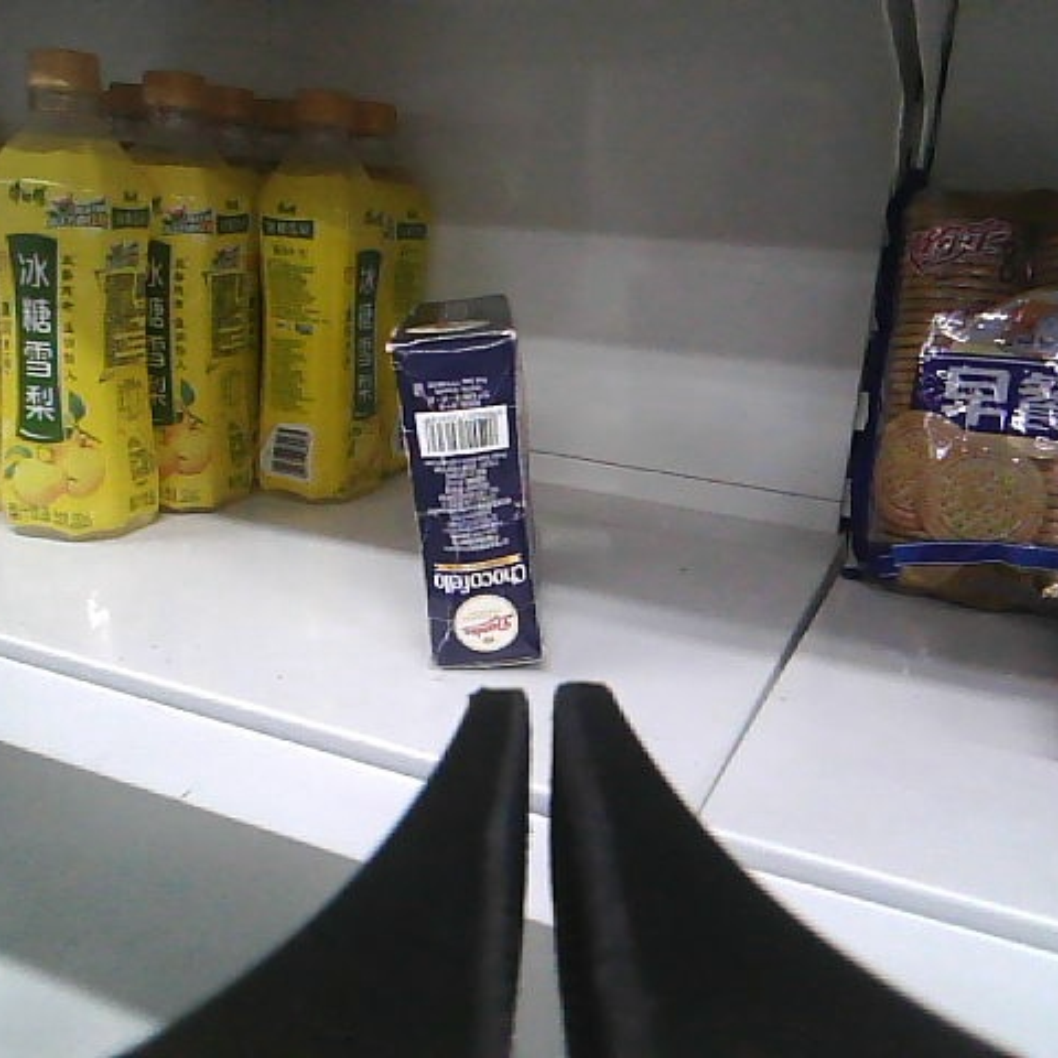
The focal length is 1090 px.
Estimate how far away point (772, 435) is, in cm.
61.9
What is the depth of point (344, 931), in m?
0.072
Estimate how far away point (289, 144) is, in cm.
61.2
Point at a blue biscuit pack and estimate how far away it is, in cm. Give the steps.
Pixel: (455, 351)
Edges: (413, 490), (524, 477)
Span in pixels = √((524 - 413)² + (490 - 477)²) = 112 px
Real span ≈ 3.9 cm
Depth = focal length × real span / span in pixels = 1090 × 3.9 / 112 = 38.0 cm
